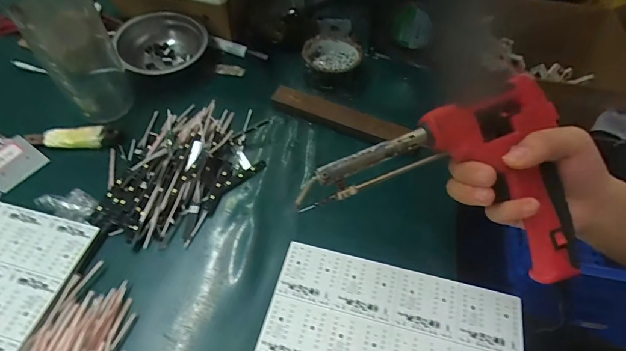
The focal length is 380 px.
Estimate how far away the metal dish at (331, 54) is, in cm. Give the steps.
Opposite edges: (301, 52), (361, 57)
Physical span across the view ~ 8.5 cm
Span in the image = sqrt((361 - 301)**2 + (57 - 52)**2) = 60 px
Distance = focal length * physical span / span in the image = 380 * 8.5 / 60 = 53.8 cm
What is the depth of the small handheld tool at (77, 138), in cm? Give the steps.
Opposite edges: (26, 140), (119, 134)
Physical span across the view ~ 11.5 cm
Span in the image = sqrt((119 - 26)**2 + (140 - 134)**2) = 93 px
Distance = focal length * physical span / span in the image = 380 * 11.5 / 93 = 47.0 cm
